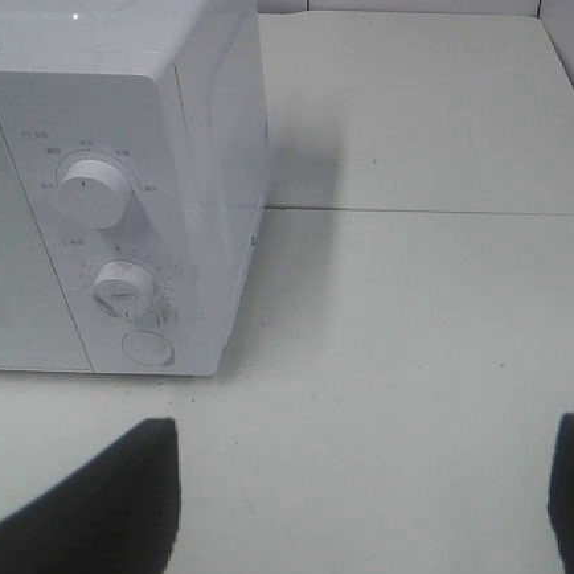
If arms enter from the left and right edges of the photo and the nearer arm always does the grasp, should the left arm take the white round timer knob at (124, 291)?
Yes
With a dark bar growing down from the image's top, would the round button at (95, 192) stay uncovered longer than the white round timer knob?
No
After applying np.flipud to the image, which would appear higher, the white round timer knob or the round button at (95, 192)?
The white round timer knob
